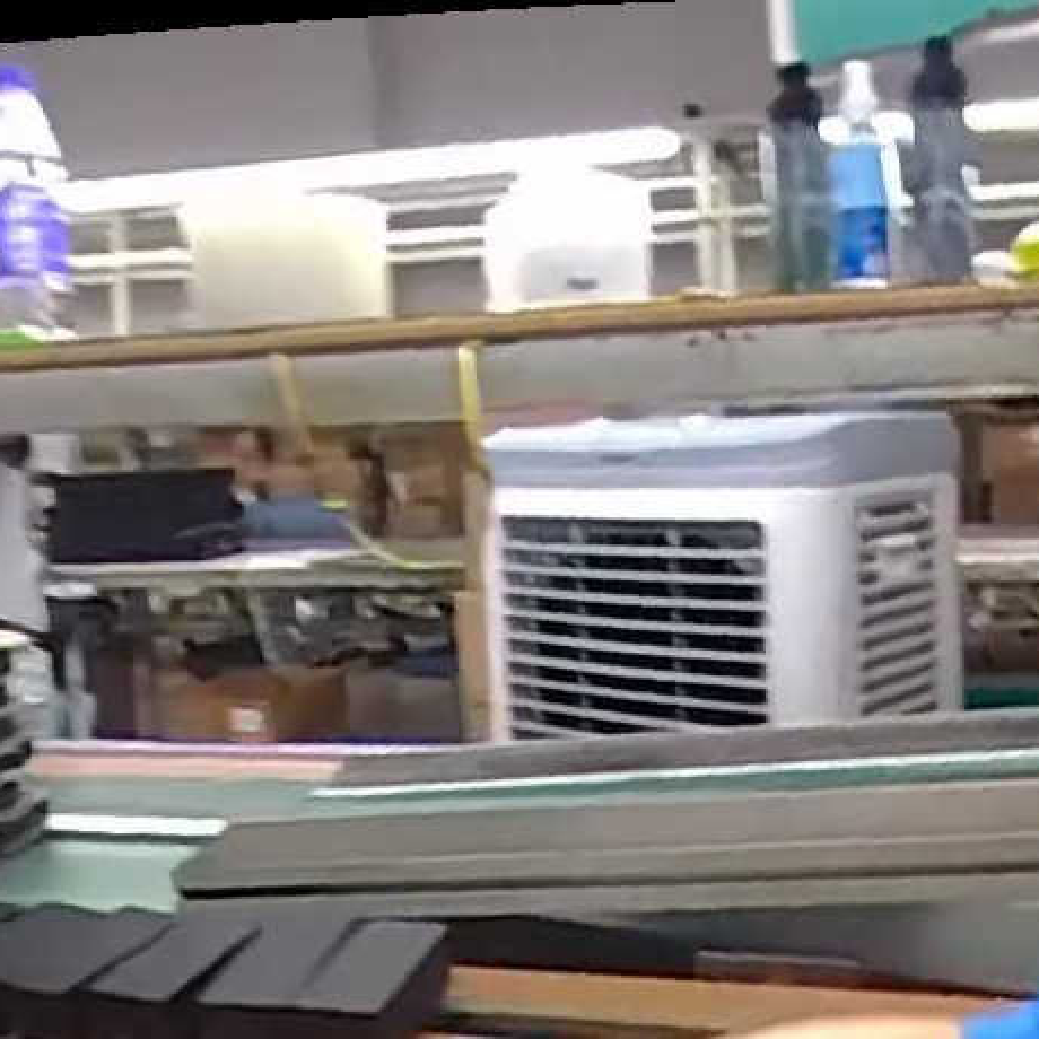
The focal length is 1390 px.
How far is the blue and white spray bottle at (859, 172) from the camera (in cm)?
75.3
